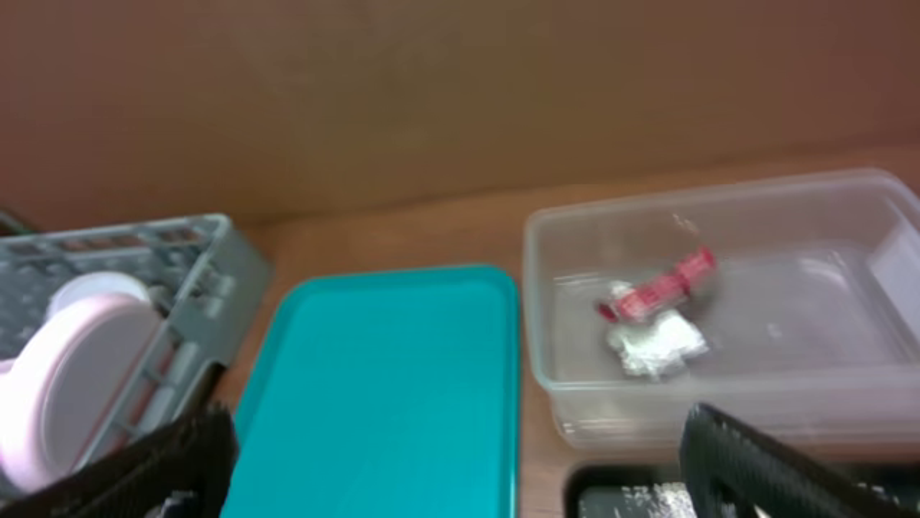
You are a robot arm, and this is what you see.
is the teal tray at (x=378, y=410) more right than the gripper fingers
no
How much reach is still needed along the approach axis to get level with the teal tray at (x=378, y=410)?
roughly 0.298 m
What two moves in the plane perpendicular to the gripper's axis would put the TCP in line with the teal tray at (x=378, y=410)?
0.081 m to the left, 0.272 m down
